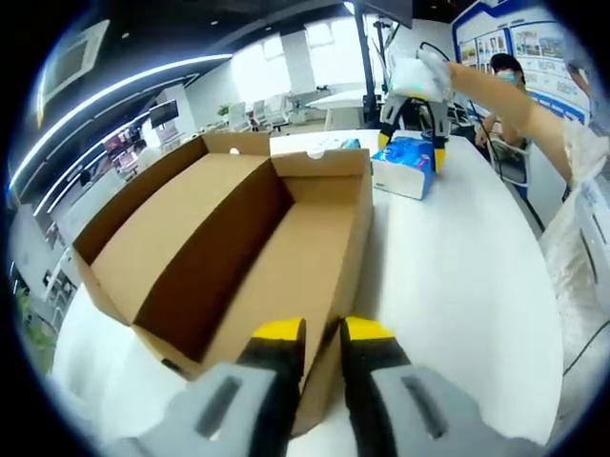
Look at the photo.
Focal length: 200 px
Of the two, the spot at pixel (232, 90) and the open shoe box at pixel (238, 238), the one nearest the camera is the open shoe box at pixel (238, 238).
The camera is separated from the spot at pixel (289, 342) by 8.2 cm.
Subtracting the depth of the spot at pixel (305, 284) from that of the spot at pixel (259, 157) gives 7.7 cm.
Along the camera's viewing axis, the spot at pixel (334, 390) is 12.3 cm out.
From where the picture was taken, the spot at pixel (245, 67) is about 333.9 cm away.
Relative to the camera, the spot at pixel (262, 209) sits at a depth of 27.8 cm.
